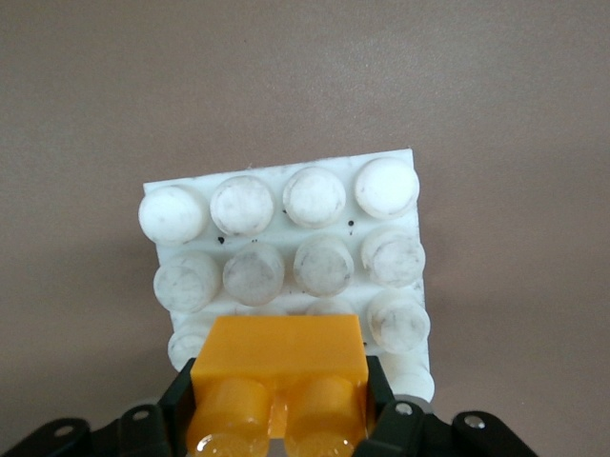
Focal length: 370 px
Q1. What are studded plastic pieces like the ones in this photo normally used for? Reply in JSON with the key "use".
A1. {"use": "building things by stacking and joining pieces together"}

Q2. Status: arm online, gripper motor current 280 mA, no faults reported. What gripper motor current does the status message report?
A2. 280 mA

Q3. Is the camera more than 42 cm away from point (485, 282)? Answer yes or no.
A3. no

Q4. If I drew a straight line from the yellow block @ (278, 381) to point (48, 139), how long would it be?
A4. 15.6 cm

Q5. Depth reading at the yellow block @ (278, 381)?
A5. 12.8 cm

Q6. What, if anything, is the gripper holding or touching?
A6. The gripper is holding an orange-yellow toy block between its black fingers.

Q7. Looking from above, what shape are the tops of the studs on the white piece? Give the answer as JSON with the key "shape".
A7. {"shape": "round"}

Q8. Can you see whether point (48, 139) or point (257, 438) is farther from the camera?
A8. point (48, 139)

